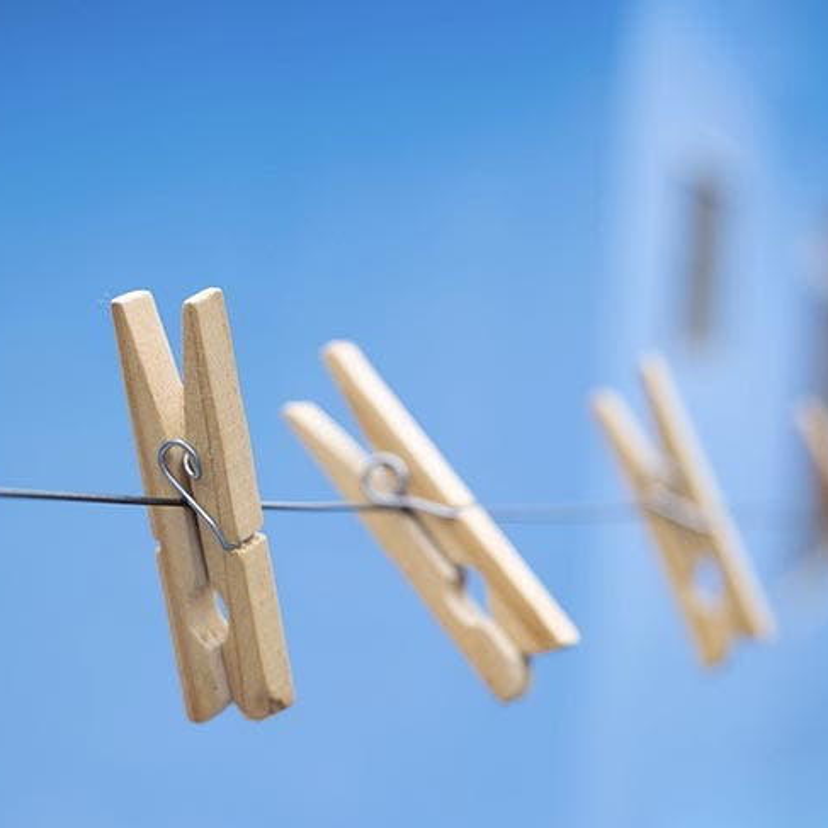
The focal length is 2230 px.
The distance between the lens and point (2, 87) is 0.496m.
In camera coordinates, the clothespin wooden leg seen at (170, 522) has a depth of 0.366m.
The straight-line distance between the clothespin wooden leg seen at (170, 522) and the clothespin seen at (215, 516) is 0.008m.
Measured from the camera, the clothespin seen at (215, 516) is 0.364m away.
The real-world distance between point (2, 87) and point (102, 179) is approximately 0.038m.
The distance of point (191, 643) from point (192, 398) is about 0.042m.
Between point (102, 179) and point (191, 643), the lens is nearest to point (191, 643).
